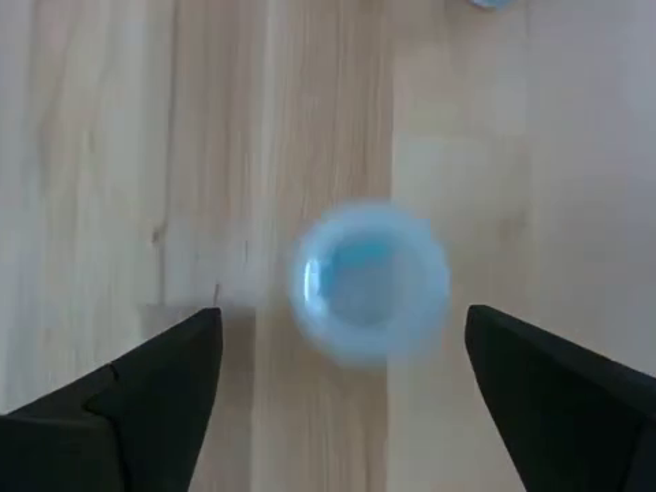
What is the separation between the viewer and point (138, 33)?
154 millimetres

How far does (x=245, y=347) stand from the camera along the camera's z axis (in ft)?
0.473

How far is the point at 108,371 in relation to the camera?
0.069m

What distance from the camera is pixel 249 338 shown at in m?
0.144

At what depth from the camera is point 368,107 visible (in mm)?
149

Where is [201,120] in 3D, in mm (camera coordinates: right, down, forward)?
(-44, -43, 151)

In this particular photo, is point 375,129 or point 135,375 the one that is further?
point 375,129

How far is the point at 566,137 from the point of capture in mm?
146

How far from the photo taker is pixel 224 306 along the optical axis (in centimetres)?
14.5

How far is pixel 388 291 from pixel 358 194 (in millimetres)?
33

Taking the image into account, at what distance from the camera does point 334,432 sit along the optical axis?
14.1 centimetres

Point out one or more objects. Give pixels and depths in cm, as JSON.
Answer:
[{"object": "small pale-blue-capped bottle", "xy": [371, 279], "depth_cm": 14.5}]

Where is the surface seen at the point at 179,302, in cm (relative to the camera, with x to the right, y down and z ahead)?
(-5.0, 1.9, 14.6)

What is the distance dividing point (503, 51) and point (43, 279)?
0.573ft

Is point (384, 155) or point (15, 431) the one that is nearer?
point (15, 431)

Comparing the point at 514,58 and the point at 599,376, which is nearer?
the point at 599,376

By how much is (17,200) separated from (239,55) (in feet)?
0.309

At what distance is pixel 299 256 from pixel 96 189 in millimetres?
75
